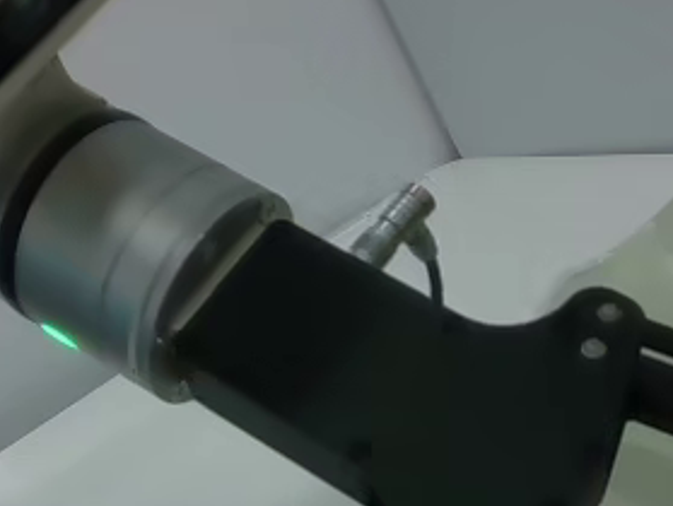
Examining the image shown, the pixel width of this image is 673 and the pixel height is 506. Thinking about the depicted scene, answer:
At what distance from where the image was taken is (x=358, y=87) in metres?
0.926

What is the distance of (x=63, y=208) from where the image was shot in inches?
12.83

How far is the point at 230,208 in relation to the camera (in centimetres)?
32.1

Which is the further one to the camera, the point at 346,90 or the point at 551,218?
the point at 346,90

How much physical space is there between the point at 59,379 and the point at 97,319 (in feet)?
1.879

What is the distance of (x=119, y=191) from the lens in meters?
0.325

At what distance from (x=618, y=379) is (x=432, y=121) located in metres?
0.649

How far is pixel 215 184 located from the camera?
0.327 metres

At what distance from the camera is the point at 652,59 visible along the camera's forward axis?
0.735 metres

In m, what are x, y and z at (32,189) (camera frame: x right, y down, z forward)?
(-0.068, -0.014, 0.328)

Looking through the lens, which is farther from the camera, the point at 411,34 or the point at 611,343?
the point at 411,34

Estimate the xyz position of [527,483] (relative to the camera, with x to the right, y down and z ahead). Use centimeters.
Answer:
(3.8, 4.6, 29.1)

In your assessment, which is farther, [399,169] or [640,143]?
[399,169]

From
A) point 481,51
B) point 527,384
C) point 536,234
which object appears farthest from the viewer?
point 481,51

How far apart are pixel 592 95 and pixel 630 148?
35 mm

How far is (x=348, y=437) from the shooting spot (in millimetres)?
301

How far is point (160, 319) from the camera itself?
12.40 inches

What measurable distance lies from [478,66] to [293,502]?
14.14 inches

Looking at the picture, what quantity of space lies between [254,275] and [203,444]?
388 mm

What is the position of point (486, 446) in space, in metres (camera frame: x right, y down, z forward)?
(0.031, 0.040, 0.296)

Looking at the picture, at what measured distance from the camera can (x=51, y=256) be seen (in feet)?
1.074

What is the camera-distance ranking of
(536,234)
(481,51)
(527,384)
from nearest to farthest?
1. (527,384)
2. (536,234)
3. (481,51)

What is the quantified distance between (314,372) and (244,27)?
0.612 meters
